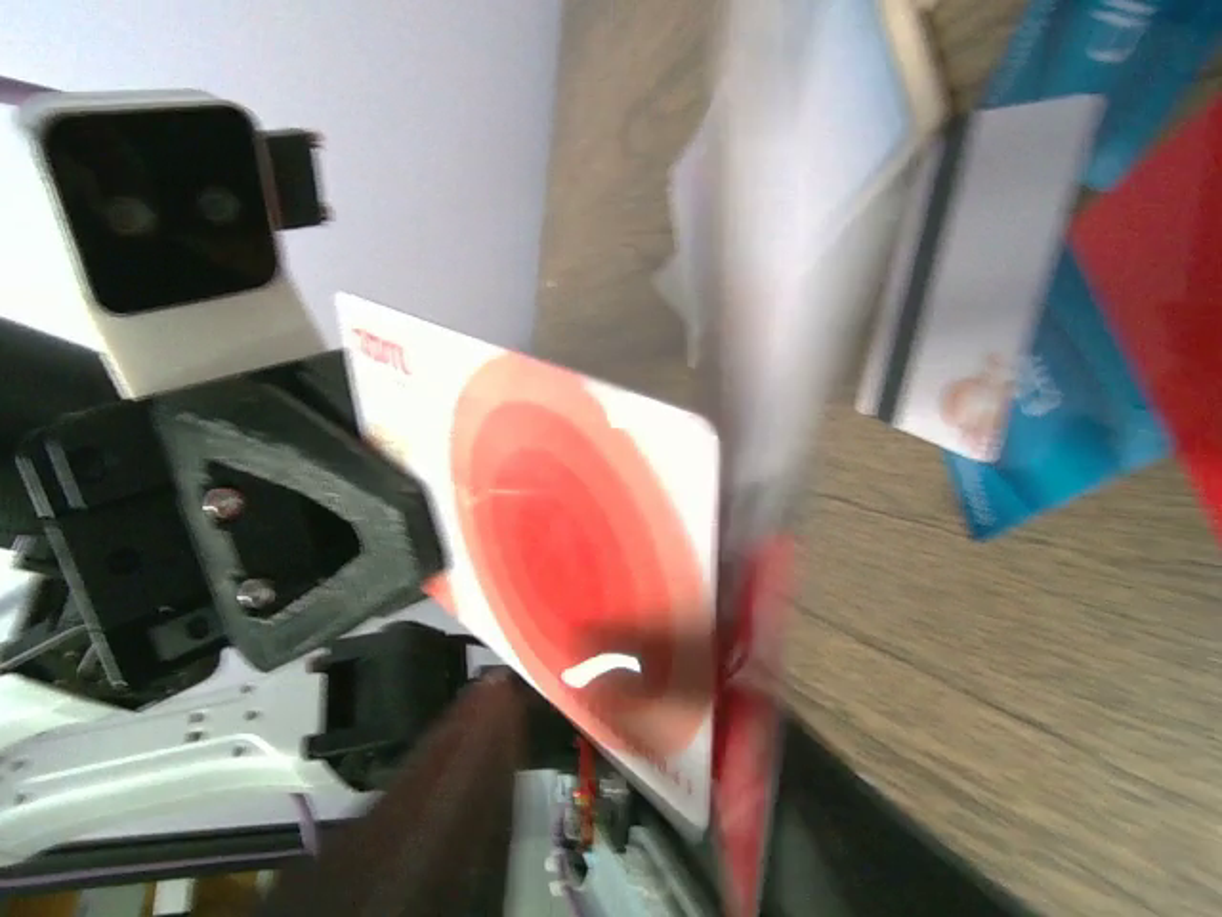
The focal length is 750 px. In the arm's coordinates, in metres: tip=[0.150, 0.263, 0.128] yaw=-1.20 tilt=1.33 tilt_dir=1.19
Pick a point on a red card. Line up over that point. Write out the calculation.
Red card: at (1148, 239)
Going straight down, the gripper lands at: (619, 727)
Offset right in the picture ≈ 0.005 m
Offset up in the picture ≈ 0.091 m
Picture right, in the arm's axes = (cos(yaw), sin(yaw)) = (cos(-1.20), sin(-1.20)) = (0.362, -0.932)
Picture up, in the arm's axes = (-sin(yaw), cos(yaw)) = (0.932, 0.362)
Move = offset right * picture right + offset up * picture up = 0.005 * (0.362, -0.932) + 0.091 * (0.932, 0.362) = (0.087, 0.028) m
Goal = tip + move = (0.150, 0.263) + (0.087, 0.028) = (0.237, 0.291) m
Length of the move = sqrt(0.087^2 + 0.028^2) = 0.091 m
Lined up to begin with (within 0.02 m)? 0.091 >= 0.02, so no
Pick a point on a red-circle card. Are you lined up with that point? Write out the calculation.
Red-circle card: at (569, 486)
Going straight down, the gripper lands at: (619, 727)
Offset right in the picture ≈ 0.013 m (as if seen from straight overhead; perspective puts the point's pixel left of the landing spot)
Offset up in the picture ≈ 0.028 m
Picture right, in the arm's axes = (cos(yaw), sin(yaw)) = (cos(-1.20), sin(-1.20)) = (0.362, -0.932)
Picture up, in the arm's axes = (-sin(yaw), cos(yaw)) = (0.932, 0.362)
Move = offset right * picture right + offset up * picture up = 0.013 * (0.362, -0.932) + 0.028 * (0.932, 0.362) = (0.031, -0.002) m
Goal = tip + move = (0.150, 0.263) + (0.031, -0.002) = (0.181, 0.261) m
Length of the move = sqrt(0.031^2 + (-0.002)^2) = 0.031 m
Lined up (within 0.02 m)? 0.031 >= 0.02, so no
